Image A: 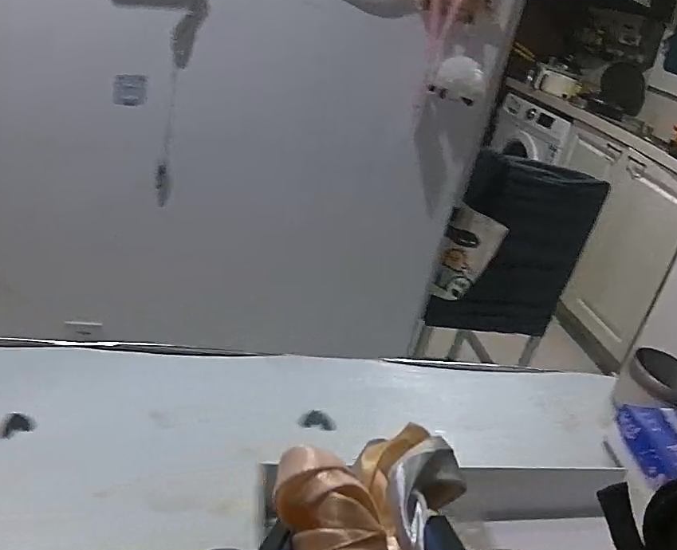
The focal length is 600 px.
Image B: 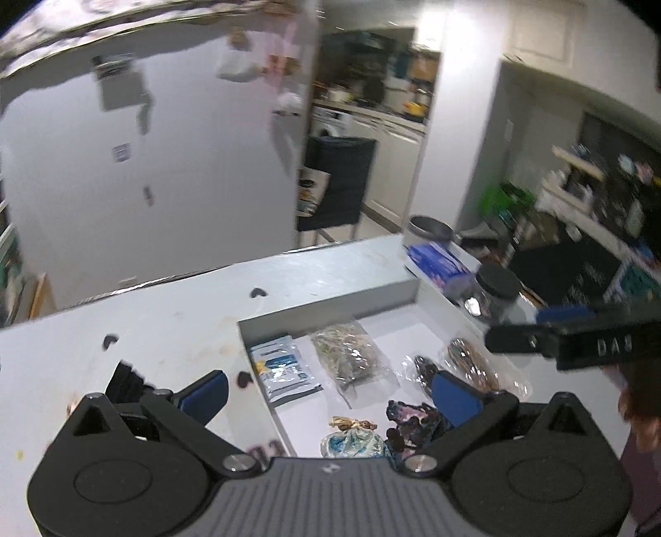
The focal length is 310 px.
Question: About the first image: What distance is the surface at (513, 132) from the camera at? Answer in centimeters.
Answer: about 306.6 cm

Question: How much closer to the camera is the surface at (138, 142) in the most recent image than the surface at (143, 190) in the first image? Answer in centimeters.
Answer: 33.7 cm

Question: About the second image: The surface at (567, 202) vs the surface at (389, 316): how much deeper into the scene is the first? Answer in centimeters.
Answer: about 69.0 cm

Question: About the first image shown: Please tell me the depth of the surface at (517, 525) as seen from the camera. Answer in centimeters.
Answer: about 43.9 cm

